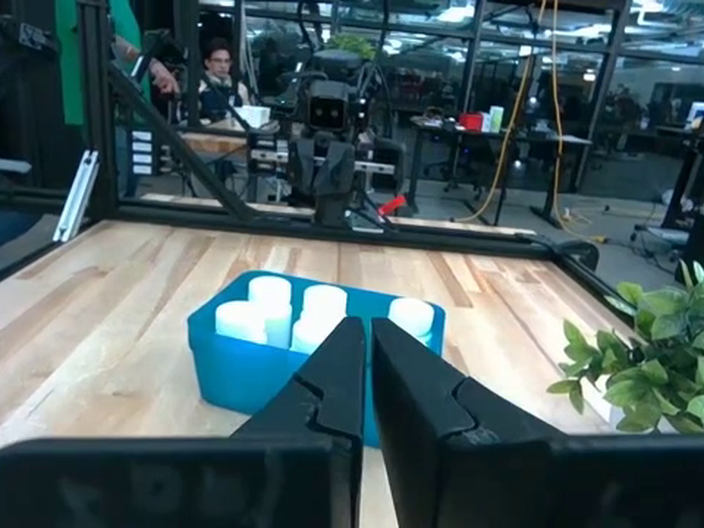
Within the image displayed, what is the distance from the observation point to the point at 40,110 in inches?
101.10

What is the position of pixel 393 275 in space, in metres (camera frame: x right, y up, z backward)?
(0.057, -0.015, -0.660)

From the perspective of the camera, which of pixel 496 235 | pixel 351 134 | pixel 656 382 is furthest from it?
pixel 496 235

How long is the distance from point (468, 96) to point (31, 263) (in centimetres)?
395.9

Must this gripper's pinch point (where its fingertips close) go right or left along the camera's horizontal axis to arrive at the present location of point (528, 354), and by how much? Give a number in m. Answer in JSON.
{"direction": "right", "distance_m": 0.172}

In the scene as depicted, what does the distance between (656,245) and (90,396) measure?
13.114 feet

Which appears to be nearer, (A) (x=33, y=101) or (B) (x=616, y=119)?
(A) (x=33, y=101)

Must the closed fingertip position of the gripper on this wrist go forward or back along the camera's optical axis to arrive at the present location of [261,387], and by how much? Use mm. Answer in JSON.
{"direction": "forward", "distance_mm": 228}

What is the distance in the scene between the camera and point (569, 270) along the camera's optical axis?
0.730m

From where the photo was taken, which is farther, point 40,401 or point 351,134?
point 351,134

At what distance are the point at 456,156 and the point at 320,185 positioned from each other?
140.14 inches

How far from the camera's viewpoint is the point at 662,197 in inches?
166.51

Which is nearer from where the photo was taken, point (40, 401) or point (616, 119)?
point (40, 401)

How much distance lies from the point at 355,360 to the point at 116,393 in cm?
34.1

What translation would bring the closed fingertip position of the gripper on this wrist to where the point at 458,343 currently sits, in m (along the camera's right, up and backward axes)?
(0.102, -0.064, -0.384)

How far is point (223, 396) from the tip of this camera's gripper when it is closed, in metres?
0.274

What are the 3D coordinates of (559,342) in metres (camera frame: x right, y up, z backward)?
(0.222, -0.084, -0.521)

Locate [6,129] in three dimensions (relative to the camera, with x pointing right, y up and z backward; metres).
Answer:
(-2.016, 0.783, -2.664)

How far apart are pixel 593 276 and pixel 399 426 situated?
0.697 metres

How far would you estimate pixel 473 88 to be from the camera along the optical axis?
403.1 centimetres

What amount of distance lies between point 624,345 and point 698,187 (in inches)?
160.72

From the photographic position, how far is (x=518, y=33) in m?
3.936

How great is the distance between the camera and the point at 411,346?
0.290ft

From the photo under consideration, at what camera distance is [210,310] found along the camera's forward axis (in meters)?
0.359

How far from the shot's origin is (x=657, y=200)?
422.3 centimetres

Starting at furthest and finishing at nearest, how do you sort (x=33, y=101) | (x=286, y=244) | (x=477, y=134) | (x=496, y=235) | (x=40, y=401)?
1. (x=477, y=134)
2. (x=33, y=101)
3. (x=496, y=235)
4. (x=286, y=244)
5. (x=40, y=401)

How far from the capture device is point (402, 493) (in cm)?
8.0
